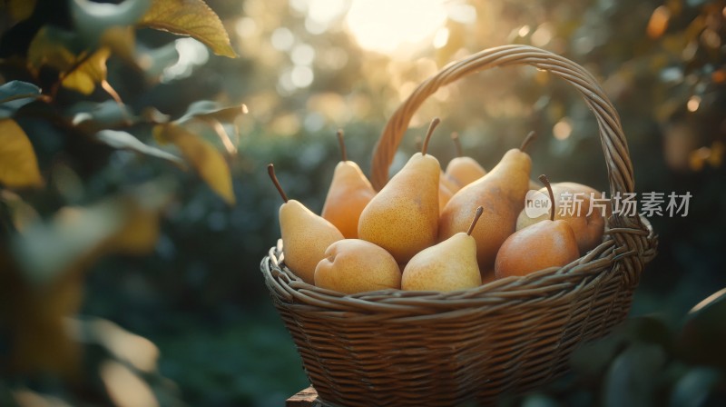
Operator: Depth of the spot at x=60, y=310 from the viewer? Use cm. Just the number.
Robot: 31.6
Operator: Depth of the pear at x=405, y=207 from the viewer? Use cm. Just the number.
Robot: 77.1
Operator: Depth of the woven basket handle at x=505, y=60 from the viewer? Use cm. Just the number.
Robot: 78.4
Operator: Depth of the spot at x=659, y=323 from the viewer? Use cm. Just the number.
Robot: 45.1
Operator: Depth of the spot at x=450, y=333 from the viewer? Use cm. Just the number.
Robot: 65.3
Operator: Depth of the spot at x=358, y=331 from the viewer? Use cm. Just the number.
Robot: 66.5
